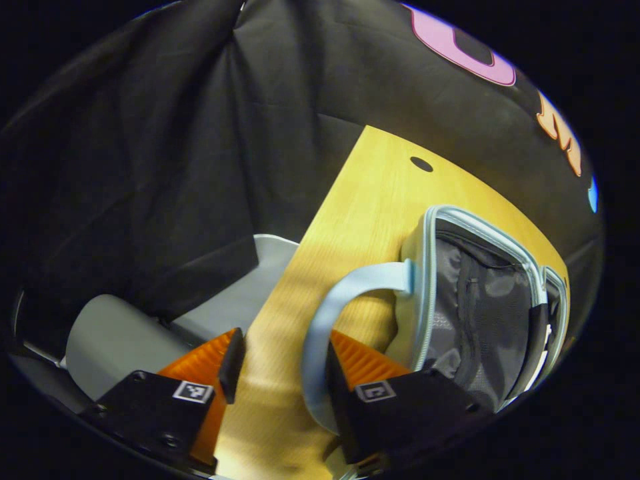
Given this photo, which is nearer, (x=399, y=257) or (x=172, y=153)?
(x=399, y=257)

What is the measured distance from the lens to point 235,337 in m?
0.12

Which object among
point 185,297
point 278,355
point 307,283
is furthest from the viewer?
point 185,297

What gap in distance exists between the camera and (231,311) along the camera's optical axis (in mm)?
731

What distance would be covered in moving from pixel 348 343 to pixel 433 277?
2.98 inches

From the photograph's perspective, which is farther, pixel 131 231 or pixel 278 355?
pixel 131 231

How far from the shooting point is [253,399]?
115 mm

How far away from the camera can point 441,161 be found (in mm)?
447

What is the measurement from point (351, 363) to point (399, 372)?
0.088ft

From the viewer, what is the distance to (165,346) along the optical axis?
25.0 centimetres

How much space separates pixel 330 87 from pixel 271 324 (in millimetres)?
595

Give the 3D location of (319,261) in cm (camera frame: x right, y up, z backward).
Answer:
(0.0, -2.4, -20.5)

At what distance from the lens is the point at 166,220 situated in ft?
1.47

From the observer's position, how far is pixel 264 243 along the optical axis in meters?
0.91

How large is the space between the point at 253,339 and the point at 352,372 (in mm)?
94

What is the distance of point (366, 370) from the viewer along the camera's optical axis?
0.285 ft

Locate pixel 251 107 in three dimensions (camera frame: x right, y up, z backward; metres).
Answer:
(-0.167, 0.416, -0.458)
